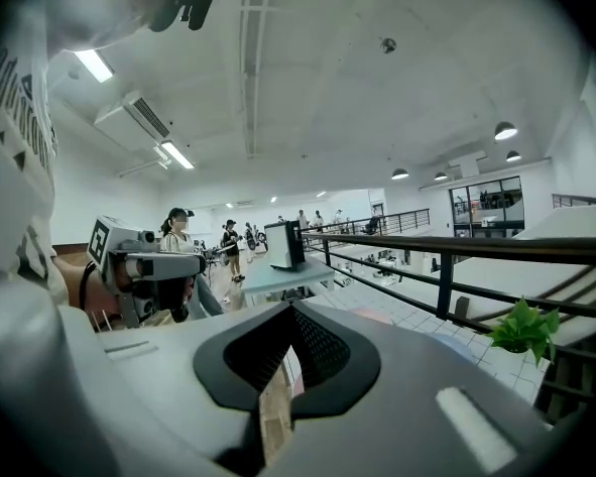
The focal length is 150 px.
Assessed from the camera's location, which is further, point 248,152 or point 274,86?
point 248,152

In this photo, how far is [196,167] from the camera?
360.4 centimetres

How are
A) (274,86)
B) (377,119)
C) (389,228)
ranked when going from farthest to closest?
(389,228) → (377,119) → (274,86)

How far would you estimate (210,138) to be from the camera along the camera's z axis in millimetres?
2669

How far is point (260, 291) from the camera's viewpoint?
1168 millimetres

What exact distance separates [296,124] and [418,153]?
462.5cm

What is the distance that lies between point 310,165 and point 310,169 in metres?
0.123

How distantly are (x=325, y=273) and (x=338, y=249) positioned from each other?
384.3 cm

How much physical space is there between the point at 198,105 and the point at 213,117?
42.4 centimetres

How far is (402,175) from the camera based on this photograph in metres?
3.766

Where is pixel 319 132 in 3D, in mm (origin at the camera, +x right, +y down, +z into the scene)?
(566, -2742, 3390)

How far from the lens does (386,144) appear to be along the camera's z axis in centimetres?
391.5

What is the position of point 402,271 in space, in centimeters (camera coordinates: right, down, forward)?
(66.4, 22.0, 85.2)

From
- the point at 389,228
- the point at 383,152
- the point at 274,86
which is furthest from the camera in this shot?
the point at 389,228

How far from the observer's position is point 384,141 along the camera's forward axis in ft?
12.340

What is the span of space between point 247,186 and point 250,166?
0.568 metres

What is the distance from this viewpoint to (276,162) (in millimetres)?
4078

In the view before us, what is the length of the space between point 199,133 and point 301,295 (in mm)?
3774

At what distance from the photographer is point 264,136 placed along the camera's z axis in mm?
3263

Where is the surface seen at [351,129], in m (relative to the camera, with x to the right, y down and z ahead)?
(1.433, -2.847, 3.309)

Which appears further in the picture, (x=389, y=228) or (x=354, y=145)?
(x=389, y=228)

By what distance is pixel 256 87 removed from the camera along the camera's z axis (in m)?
1.603

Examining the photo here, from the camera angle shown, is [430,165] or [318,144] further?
[430,165]
